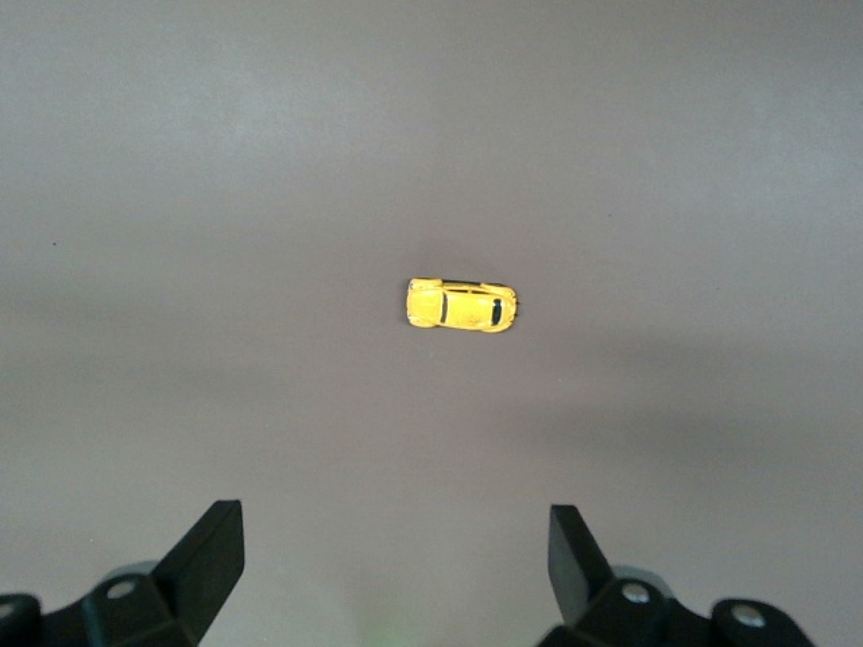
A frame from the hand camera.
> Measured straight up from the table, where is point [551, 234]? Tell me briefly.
It's 0.000 m up.
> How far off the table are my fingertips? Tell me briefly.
The tips are 0.370 m up.
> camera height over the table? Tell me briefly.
The camera is at 0.515 m.
